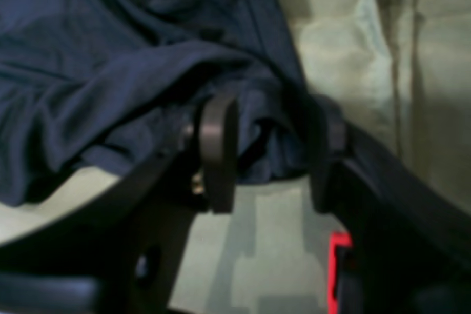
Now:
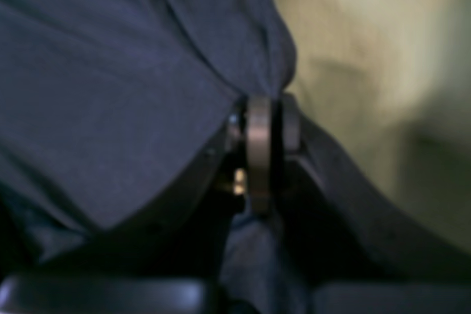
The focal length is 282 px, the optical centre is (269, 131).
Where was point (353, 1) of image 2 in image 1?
out of view
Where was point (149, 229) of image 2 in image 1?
on the gripper
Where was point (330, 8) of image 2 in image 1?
out of view
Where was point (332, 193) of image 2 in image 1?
on the gripper
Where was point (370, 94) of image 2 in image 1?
out of view
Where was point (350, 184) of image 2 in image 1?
on the gripper
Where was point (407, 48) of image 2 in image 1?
out of view
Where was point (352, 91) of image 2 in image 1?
out of view
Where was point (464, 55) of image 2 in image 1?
out of view
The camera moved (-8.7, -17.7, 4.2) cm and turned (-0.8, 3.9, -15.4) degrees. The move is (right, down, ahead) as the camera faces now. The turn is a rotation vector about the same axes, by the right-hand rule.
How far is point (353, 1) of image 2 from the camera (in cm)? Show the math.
Match in image 1: out of view, so can't triangulate
Depth by eye ~ 14.4 cm
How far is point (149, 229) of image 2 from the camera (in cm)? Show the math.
Match in image 1: it moves with the camera, so can't triangulate
Depth by eye ~ 5.8 cm
